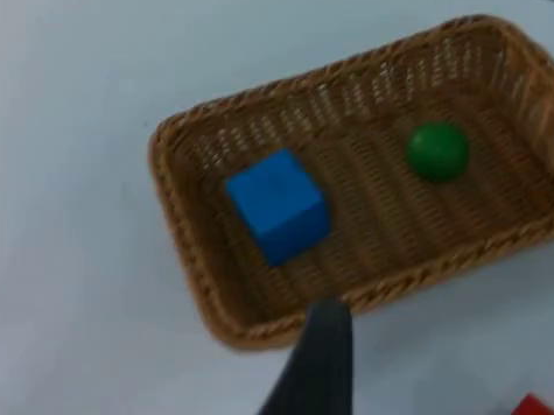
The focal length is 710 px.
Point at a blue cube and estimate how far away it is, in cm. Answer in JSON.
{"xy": [278, 199], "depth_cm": 46.4}
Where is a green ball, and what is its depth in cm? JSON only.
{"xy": [439, 143], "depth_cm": 49.8}
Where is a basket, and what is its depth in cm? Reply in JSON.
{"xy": [551, 170], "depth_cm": 52.0}
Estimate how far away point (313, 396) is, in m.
0.085
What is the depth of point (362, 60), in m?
0.533
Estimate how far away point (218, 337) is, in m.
0.417
